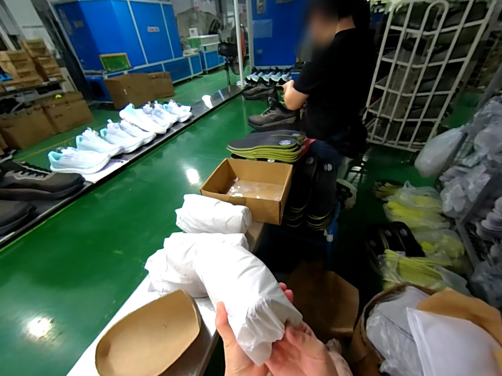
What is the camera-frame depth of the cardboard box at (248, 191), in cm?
75.9
